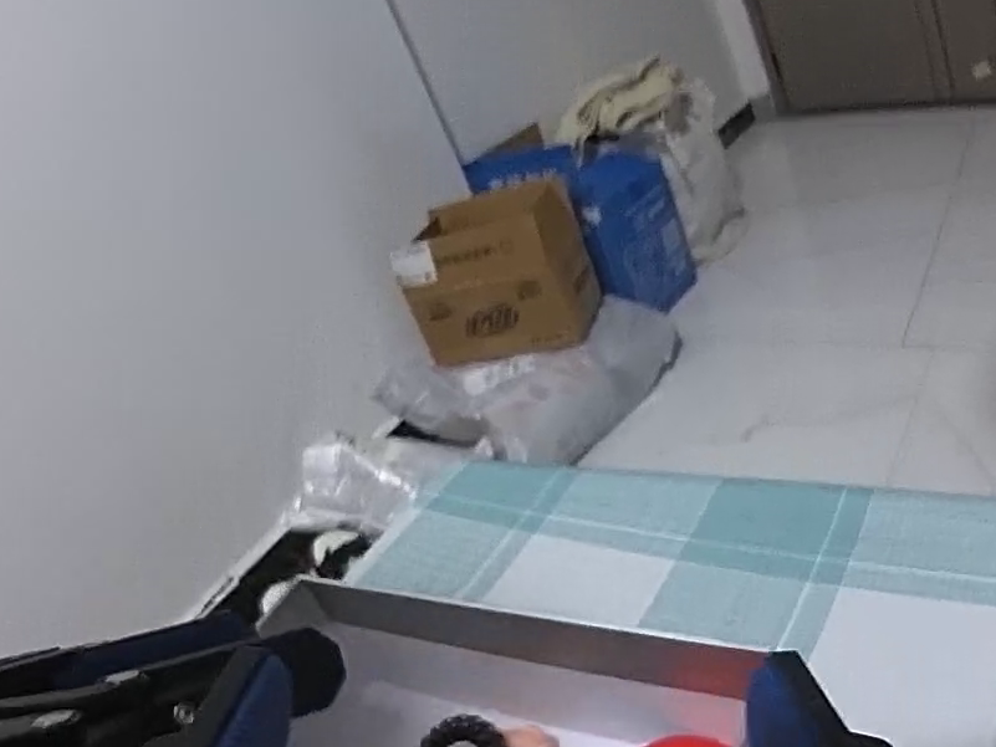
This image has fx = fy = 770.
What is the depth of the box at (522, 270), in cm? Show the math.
Real size ≈ 28.7 cm
Endpoints: (411, 308), (584, 250)
Size in pixels = √((584 - 411)² + (308 - 250)²) = 182 px
Distance = focal length · real size / size in pixels = 770 · 28.7 / 182 = 121.4 cm
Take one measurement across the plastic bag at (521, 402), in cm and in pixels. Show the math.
Real size ≈ 42.3 cm
Endpoints: (429, 433), (676, 351)
Size in pixels = √((676 - 429)² + (433 - 351)²) = 260 px
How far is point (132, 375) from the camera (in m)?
0.937
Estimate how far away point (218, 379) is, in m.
1.041
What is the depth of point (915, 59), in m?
1.895
